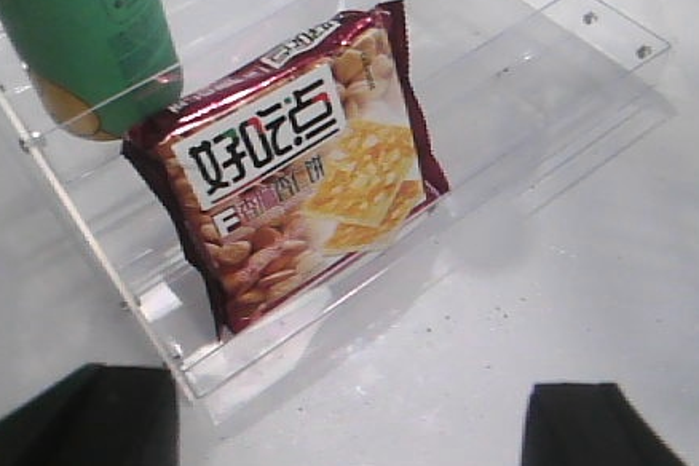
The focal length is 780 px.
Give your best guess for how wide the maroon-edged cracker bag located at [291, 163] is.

~13.9 centimetres

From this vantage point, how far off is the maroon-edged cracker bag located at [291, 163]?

~36.1 centimetres

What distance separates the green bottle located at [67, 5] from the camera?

~30.5 centimetres

